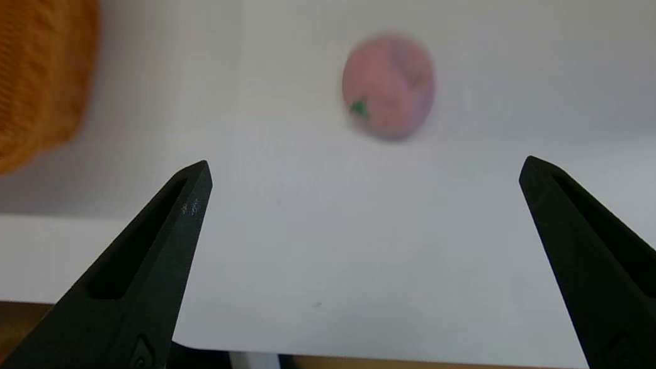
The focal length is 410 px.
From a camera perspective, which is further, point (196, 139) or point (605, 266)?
point (196, 139)

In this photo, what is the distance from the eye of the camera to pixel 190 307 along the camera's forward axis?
0.264m

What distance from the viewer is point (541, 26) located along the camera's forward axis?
293 millimetres

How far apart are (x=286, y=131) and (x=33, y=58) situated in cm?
14.6

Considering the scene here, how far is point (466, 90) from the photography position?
0.286 m

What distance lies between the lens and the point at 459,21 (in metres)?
0.292

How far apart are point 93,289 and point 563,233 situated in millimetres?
106

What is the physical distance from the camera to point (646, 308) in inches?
2.83

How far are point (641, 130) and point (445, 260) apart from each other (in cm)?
16.8

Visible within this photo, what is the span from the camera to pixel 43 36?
0.213m

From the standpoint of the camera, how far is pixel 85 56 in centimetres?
26.2

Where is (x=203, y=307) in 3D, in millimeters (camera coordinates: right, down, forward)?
(-82, 81, 264)

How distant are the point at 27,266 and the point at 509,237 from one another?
0.322 meters

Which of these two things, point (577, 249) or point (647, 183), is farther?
point (647, 183)

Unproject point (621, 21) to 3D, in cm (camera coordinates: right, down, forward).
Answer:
(21.3, -11.8, 29.5)

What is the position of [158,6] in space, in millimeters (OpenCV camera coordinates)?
(-121, -127, 289)

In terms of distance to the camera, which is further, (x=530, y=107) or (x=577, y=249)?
(x=530, y=107)

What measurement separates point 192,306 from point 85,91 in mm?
162

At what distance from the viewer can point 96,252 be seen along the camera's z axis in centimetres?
26.6

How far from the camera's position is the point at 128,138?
0.908 ft

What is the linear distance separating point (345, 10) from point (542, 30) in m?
0.142
